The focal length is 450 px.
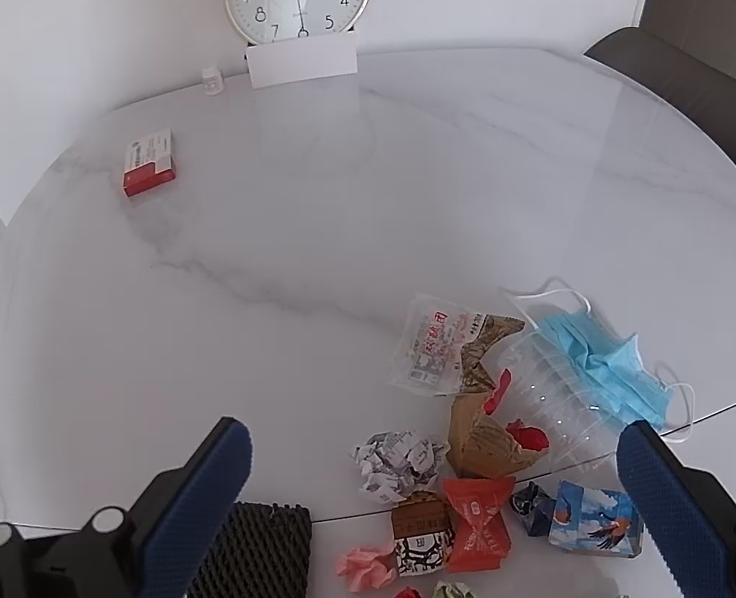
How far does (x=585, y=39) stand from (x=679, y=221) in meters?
0.553

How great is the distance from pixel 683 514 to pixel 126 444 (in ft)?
1.358

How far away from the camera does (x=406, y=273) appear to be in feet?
1.466

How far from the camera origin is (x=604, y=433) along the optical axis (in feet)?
1.095

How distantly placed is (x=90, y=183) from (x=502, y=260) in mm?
609

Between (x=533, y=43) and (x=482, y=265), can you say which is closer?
(x=482, y=265)

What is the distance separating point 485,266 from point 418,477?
0.751 ft

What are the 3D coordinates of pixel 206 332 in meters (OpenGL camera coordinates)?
(-0.158, -0.031, -0.422)

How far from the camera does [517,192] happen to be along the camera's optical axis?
51.0 cm

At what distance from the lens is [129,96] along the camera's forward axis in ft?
2.380

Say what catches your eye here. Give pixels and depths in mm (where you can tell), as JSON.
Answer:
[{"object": "flat black foam mesh sleeve", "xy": [252, 582]}, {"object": "round white marble counter", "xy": [369, 209], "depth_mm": 504}, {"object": "pink paper wad", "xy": [365, 567], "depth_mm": 280}, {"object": "light blue surgical mask", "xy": [607, 362], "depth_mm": 331}, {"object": "blue printed tissue packet", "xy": [593, 517], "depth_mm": 256}, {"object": "small brown-and-white printed carton", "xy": [419, 536], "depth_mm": 282}]

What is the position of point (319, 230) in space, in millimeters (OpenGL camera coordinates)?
(-53, 74, -489)

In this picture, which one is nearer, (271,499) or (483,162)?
(271,499)

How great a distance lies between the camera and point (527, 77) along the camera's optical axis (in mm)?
696

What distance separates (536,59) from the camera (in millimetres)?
749

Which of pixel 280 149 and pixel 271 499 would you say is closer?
pixel 271 499

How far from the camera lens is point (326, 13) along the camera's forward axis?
2.100 feet

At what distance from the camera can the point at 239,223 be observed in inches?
19.95
